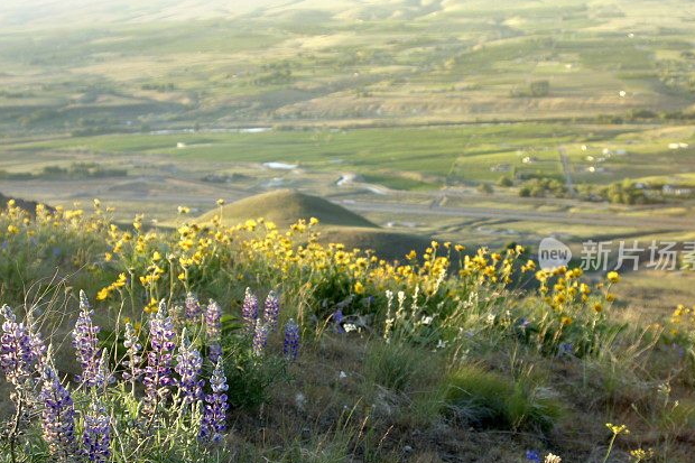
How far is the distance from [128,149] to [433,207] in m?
33.6

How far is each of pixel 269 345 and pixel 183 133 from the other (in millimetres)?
76529

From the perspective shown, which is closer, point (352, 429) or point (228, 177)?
point (352, 429)

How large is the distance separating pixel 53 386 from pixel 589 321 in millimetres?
5290

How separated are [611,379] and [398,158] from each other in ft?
207

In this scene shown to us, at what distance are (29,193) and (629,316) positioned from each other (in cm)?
3824

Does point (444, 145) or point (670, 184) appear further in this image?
point (444, 145)

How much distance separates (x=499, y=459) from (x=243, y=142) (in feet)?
229

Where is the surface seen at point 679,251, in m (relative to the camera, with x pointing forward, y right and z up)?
(32.96, 17.37, -1.07)

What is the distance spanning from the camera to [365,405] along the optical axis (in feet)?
12.0

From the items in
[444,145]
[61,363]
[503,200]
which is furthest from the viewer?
[444,145]

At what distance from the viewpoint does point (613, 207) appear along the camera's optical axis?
48120mm

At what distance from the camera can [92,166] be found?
49973mm

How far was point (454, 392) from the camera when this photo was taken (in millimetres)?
3990

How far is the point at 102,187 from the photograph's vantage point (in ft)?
145

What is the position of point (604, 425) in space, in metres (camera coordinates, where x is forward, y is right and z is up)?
(4.17, 1.72, -1.30)

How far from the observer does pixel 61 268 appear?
564 centimetres

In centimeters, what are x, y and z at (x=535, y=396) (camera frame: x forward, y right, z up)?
(406, 122, -107)

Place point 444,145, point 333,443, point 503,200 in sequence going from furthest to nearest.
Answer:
point 444,145
point 503,200
point 333,443

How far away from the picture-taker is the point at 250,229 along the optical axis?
6.02 m

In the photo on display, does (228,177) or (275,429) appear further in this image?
(228,177)

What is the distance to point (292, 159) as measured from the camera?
212 ft

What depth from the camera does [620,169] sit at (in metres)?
58.5
